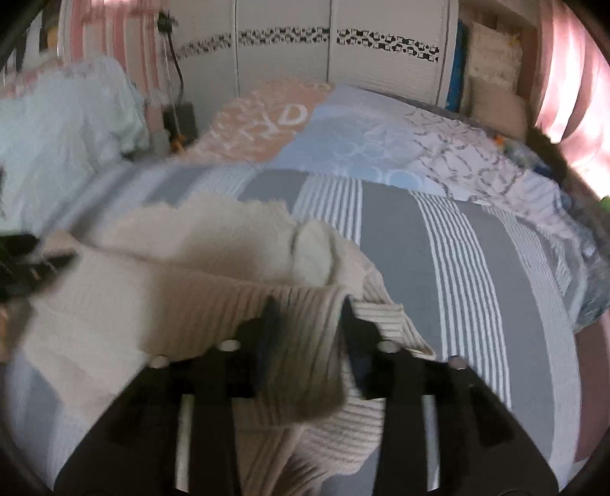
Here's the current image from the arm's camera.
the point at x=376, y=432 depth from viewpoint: 0.13 m
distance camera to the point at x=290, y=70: 1.77 m
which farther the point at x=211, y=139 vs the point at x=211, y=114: the point at x=211, y=114
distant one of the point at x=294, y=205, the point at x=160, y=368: the point at x=294, y=205
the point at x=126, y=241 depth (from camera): 0.24 m
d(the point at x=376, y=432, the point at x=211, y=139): 1.20 m
